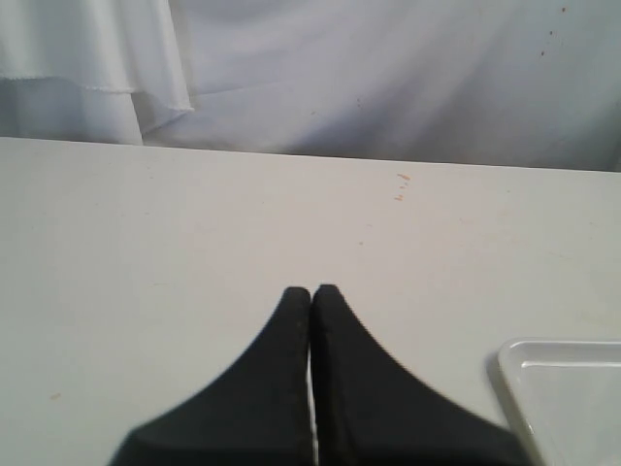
Input: How far does the spot at <20, 214> sit from the spot at <205, 177>?
[1] 8.4 in
[2] 4.7 in
Output: [1]
Input: From the camera, how far is the spot at <461, 32>?
[1] 44.5 in
[2] 29.3 in
Output: [2]
Input: For my depth test, please say which of the spot at <205, 177> and the spot at <25, 448> is the farther object.
[1] the spot at <25, 448>
[2] the spot at <205, 177>
Output: [2]
Input: Which one is more distant from the lens: the spot at <20, 214> or the spot at <496, 138>?
[1] the spot at <20, 214>
[2] the spot at <496, 138>
Output: [2]
Input: I'm trying to figure out how much farther back the spot at <543, 134> is than the spot at <72, 173>. Any idea?
[1] 7.0 in
[2] 14.2 in
Output: [1]
Input: Give an estimate of the distance between the spot at <543, 134> and the spot at <496, 138>.
[1] 5.8 in
[2] 11.2 in
[3] 3.0 in
[4] 1.5 in
Output: [3]
